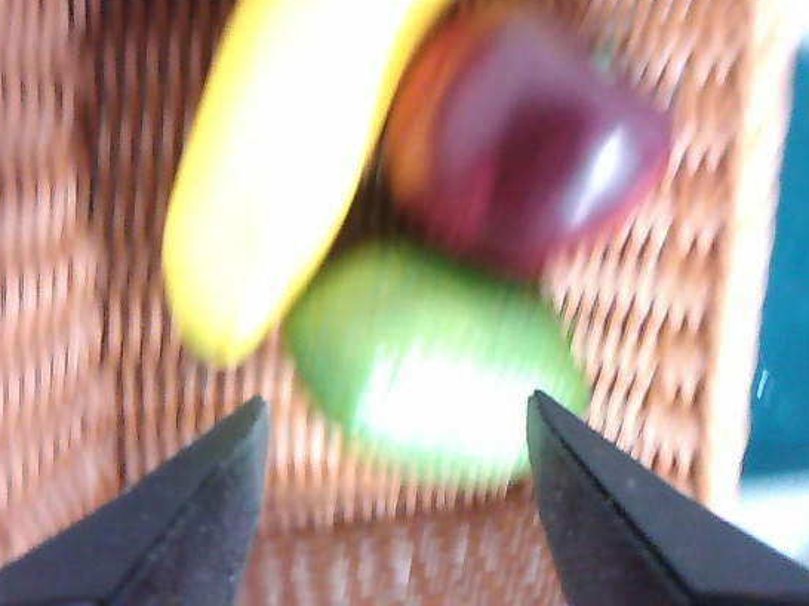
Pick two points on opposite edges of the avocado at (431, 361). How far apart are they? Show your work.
Actual size ≈ 5.7 cm
Edge pixels: (353, 443), (510, 281)
Apparent size = √((510 - 353)² + (443 - 281)²) = 226 px
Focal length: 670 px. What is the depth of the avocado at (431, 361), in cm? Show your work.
Distance = focal length · actual size / apparent size = 670 · 5.7 / 226 = 16.9 cm
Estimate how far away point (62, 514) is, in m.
0.18
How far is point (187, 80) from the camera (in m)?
0.18
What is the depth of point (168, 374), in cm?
19.8
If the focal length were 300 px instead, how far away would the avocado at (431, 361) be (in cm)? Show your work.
Distance = focal length · actual size / apparent size = 300 · 5.7 / 226 = 7.6 cm
